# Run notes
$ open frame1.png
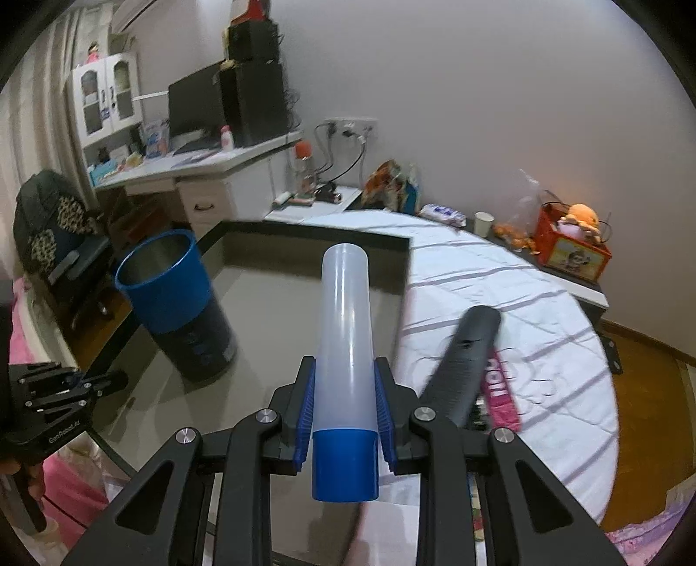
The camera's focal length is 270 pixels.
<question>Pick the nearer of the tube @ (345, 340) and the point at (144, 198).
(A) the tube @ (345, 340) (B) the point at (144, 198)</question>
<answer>A</answer>
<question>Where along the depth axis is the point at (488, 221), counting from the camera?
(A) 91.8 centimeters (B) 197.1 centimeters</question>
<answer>A</answer>
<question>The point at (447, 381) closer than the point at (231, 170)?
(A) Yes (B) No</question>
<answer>A</answer>
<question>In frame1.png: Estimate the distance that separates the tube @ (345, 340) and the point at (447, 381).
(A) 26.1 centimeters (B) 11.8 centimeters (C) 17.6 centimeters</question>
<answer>B</answer>
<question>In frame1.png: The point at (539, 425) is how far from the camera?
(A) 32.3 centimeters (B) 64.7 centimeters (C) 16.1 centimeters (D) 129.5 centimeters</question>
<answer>C</answer>
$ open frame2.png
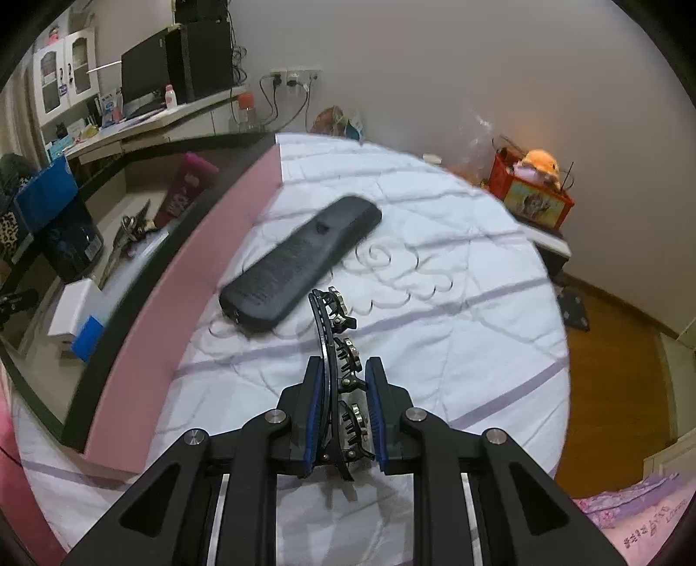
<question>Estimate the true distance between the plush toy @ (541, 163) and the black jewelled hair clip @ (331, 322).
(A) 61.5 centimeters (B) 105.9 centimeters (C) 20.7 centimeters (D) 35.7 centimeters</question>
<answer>B</answer>
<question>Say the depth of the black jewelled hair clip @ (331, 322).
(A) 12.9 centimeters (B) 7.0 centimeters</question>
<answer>A</answer>
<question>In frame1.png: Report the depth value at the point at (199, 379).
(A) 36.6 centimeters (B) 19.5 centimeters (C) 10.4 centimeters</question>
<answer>B</answer>
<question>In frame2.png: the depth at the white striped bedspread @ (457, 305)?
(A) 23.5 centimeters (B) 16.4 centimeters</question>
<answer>B</answer>
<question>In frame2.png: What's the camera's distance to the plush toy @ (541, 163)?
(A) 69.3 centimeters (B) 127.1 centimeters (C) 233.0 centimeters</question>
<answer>A</answer>
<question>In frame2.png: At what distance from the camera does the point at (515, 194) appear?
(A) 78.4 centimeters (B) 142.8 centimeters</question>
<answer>A</answer>
